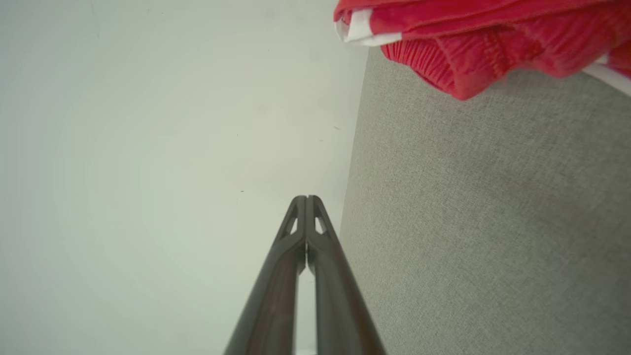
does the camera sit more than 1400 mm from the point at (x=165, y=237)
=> No.
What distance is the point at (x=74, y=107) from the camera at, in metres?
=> 0.469 m.
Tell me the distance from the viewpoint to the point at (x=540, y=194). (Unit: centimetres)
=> 12.0 cm.
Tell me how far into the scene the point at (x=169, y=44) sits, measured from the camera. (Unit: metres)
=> 0.455 m.
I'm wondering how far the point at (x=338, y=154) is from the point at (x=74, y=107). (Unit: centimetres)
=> 57.0 cm.
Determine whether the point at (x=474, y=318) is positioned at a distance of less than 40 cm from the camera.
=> Yes.
